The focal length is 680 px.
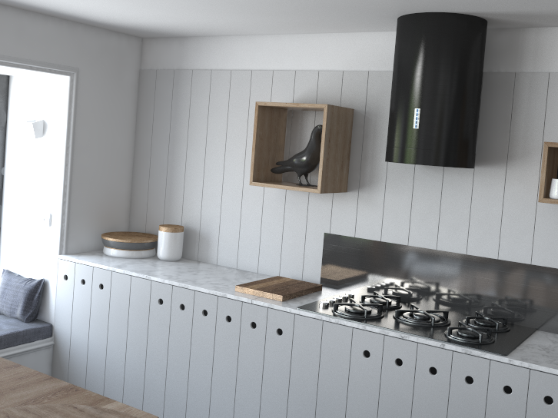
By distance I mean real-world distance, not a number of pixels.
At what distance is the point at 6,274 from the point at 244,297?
5.92ft

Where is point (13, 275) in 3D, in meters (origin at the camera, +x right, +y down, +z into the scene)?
(-1.67, 0.42, 4.31)

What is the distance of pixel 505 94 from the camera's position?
3205mm

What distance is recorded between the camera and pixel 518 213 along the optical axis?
3200 millimetres

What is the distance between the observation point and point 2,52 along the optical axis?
363cm

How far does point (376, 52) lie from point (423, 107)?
695 millimetres

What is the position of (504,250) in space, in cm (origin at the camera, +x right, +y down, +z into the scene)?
(108, 19, 324)

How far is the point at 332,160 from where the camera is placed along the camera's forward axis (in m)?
3.50

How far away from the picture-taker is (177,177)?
14.2 feet

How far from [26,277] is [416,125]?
2674mm

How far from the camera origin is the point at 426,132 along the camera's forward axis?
2998 millimetres

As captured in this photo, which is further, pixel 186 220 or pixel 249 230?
pixel 186 220

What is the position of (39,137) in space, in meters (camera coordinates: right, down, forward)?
(-1.47, -0.44, 4.17)

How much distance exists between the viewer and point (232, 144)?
4092 millimetres

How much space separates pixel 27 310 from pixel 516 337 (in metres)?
2.80

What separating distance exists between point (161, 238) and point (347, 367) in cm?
158

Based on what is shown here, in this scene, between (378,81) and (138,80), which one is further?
(138,80)

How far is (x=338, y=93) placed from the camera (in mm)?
3688

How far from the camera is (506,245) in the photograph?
10.6ft

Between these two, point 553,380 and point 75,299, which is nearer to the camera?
point 553,380

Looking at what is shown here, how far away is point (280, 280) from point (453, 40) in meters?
1.57

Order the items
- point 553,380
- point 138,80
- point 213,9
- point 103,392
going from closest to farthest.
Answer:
point 553,380
point 213,9
point 103,392
point 138,80

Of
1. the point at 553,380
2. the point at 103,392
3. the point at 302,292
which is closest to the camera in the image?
the point at 553,380
